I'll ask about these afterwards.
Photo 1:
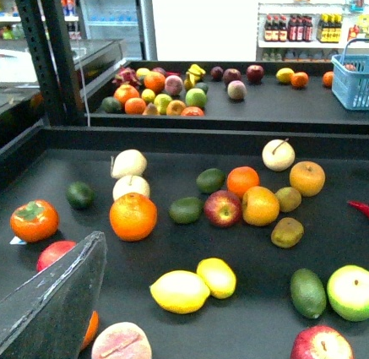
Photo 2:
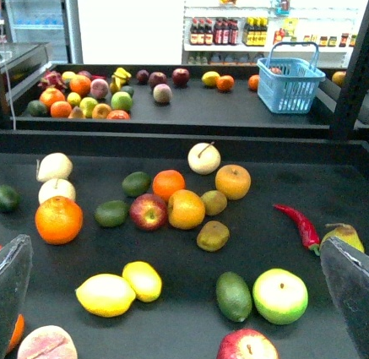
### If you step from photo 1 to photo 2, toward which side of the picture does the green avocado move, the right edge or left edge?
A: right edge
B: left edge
B

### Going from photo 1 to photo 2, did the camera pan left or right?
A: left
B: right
B

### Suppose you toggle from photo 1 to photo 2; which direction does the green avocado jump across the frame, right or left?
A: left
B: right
A

